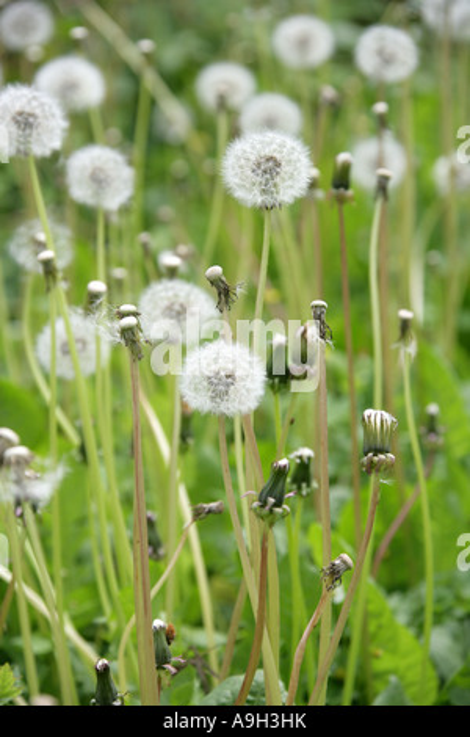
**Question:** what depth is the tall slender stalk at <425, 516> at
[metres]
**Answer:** 0.746m

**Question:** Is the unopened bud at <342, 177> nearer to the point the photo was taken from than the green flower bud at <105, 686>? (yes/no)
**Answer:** no

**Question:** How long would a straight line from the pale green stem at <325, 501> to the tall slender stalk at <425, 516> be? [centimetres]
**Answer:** 10.8cm

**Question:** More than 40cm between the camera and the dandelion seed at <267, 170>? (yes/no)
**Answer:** yes

